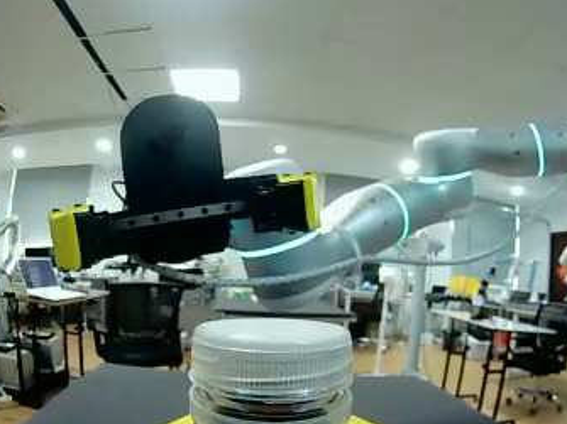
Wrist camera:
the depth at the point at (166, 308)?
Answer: It's 200 cm away.
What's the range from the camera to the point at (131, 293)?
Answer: 184 cm.
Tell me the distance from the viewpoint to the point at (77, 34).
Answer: 189 cm, roughly.
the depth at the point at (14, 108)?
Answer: Roughly 270 cm.
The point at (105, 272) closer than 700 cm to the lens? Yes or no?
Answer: Yes
